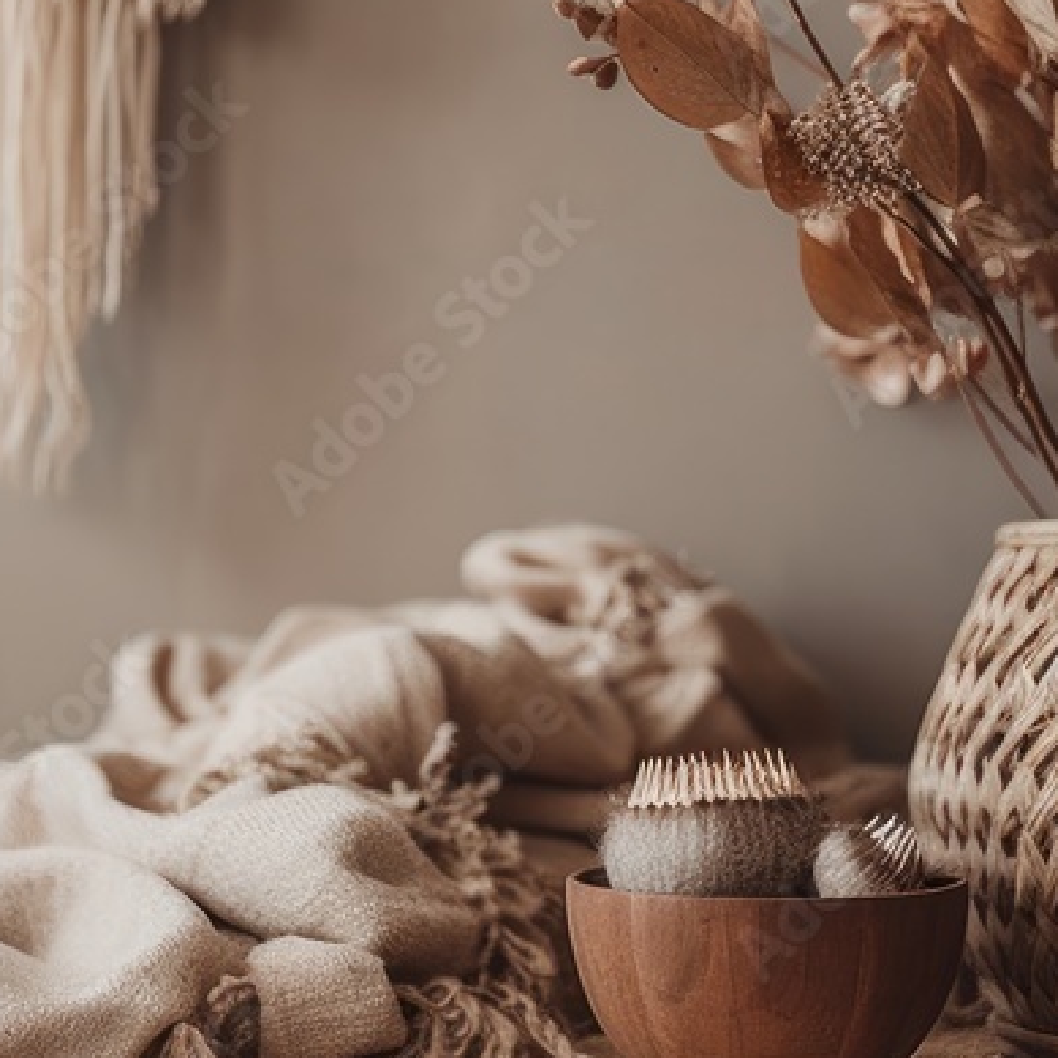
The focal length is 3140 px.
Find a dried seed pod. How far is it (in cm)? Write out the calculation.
Pixel: (713, 828)
Edges: (599, 839), (822, 820)
Size in pixels = sqrt((822 - 599)^2 + (839 - 820)^2) = 224 px
Physical size: about 6.4 cm
Distance from the camera = focal length * physical size / size in pixels = 3140 * 6.4 / 224 = 89.7 cm
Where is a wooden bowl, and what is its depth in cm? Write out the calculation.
Pixel: (765, 991)
Edges: (580, 983), (945, 994)
Size in pixels = sqrt((945 - 580)^2 + (994 - 983)^2) = 365 px
Physical size: about 10.2 cm
Distance from the camera = focal length * physical size / size in pixels = 3140 * 10.2 / 365 = 87.7 cm
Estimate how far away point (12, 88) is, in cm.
126.3
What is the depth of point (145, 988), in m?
0.94
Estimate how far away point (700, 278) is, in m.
1.27
